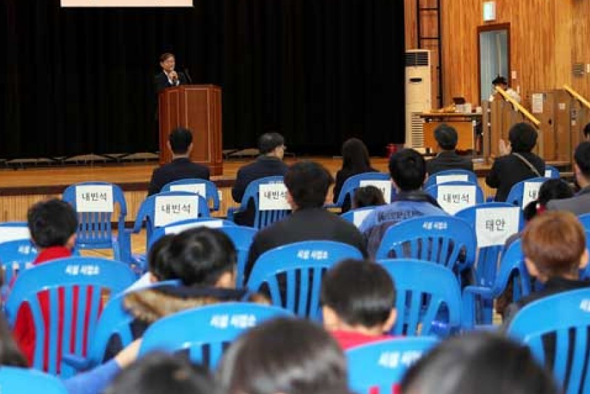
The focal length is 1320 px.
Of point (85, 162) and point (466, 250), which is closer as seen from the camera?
point (466, 250)

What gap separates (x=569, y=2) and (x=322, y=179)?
36.4 ft

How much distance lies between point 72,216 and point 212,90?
29.3ft

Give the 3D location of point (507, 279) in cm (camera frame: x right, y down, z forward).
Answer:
(85, 33, 543)

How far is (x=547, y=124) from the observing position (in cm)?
1638

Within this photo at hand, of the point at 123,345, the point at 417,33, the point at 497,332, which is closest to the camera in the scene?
the point at 497,332

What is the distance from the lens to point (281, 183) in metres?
8.04

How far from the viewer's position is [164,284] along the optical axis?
147 inches

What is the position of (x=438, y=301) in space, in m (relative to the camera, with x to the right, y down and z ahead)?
(0.49, 0.36, 4.61)

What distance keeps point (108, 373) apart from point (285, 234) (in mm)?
2066

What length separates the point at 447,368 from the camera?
169cm

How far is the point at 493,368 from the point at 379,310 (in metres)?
1.57

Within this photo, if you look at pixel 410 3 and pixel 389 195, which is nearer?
pixel 389 195

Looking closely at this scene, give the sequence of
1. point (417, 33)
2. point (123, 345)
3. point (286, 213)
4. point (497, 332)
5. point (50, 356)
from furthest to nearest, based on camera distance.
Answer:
point (417, 33), point (286, 213), point (50, 356), point (123, 345), point (497, 332)

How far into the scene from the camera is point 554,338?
3.71 m

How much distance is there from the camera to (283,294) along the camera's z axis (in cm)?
503

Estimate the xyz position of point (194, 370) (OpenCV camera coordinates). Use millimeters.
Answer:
(-143, 246, 1876)

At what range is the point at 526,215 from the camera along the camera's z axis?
20.9 ft

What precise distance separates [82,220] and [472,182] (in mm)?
2421

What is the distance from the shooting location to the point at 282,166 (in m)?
8.70

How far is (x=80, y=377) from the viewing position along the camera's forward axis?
330cm

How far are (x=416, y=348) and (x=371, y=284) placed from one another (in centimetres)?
39

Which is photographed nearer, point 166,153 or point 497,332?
point 497,332
